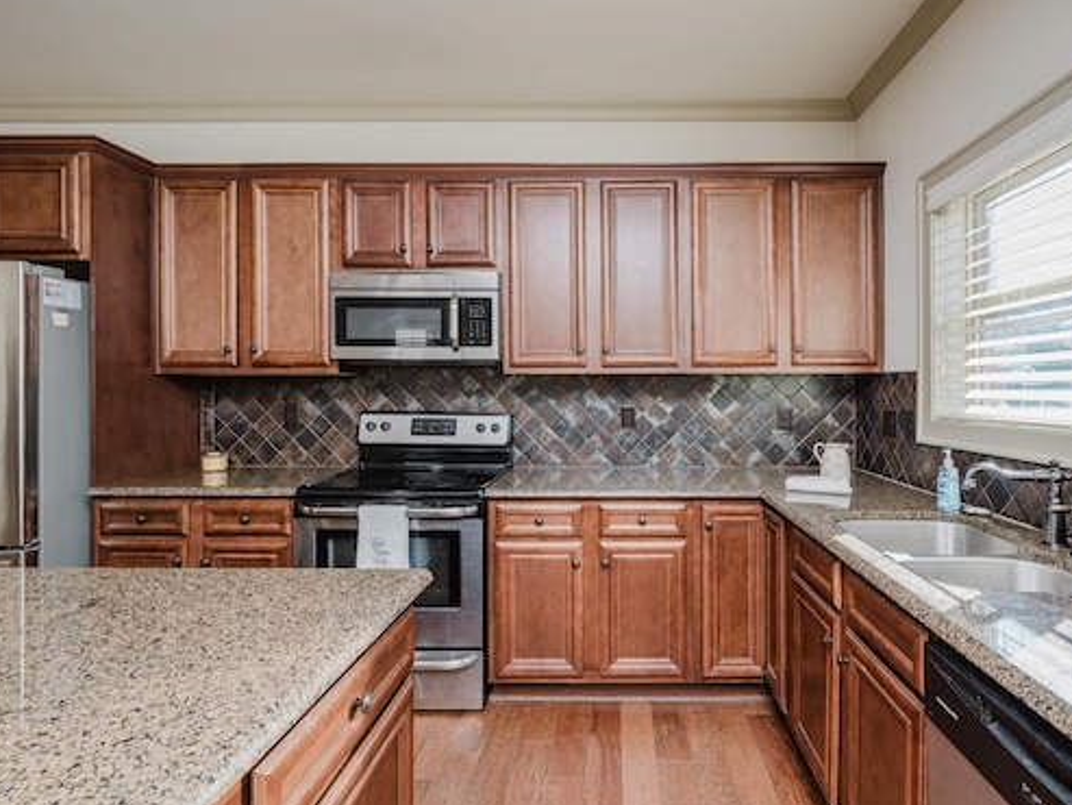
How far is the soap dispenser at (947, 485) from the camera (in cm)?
238.5
